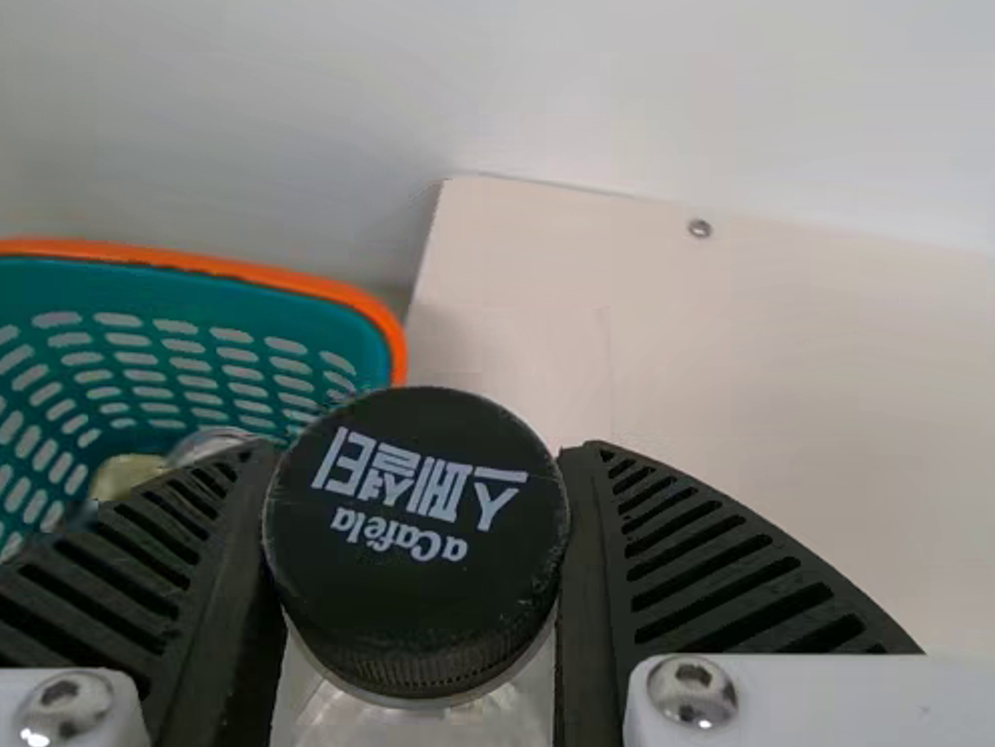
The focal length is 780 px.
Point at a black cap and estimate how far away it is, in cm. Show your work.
Pixel: (417, 523)
Endpoints: (416, 389), (416, 697)
Apparent span = 697 − 389 = 308 px
Actual span ≈ 4.1 cm
Depth = focal length × actual span / apparent span = 780 × 4.1 / 308 = 10.4 cm
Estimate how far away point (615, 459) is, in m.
0.12
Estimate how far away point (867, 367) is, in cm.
46.4
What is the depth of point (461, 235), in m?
0.50
